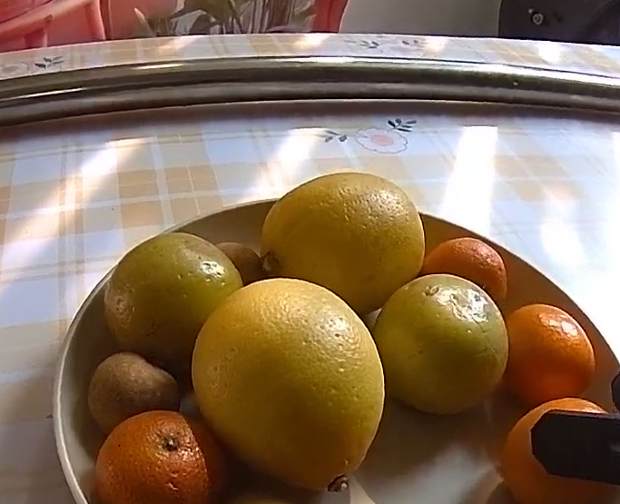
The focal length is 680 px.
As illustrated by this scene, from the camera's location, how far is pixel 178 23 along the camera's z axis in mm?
889

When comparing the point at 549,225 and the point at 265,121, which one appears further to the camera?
the point at 265,121

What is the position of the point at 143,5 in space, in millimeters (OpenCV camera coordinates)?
(-217, -326, 830)

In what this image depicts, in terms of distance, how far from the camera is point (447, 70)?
0.431 meters

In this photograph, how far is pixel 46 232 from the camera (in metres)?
0.296

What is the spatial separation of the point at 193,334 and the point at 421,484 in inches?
3.44

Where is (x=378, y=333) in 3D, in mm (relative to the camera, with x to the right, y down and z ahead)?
(22, 27, 220)

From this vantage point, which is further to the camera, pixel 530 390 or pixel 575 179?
pixel 575 179

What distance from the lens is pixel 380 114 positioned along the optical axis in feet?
1.378

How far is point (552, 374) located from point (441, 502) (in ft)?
0.196

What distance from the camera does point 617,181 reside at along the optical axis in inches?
15.77

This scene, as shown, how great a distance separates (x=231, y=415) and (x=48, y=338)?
0.107 m

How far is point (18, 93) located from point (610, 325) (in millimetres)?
336

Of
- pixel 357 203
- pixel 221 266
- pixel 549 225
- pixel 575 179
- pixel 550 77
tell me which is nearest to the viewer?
pixel 221 266

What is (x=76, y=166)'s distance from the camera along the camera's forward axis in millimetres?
341

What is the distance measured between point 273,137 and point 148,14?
55.8 centimetres

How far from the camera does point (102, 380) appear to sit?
0.195 meters

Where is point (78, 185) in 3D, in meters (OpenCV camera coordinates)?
(-0.116, -0.036, 0.327)

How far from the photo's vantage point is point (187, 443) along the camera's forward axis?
0.571 feet

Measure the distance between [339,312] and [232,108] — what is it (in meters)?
0.245

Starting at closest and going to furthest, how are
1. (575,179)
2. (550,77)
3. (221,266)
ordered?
1. (221,266)
2. (575,179)
3. (550,77)

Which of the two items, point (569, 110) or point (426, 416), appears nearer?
point (426, 416)

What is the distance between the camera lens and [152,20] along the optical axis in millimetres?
856
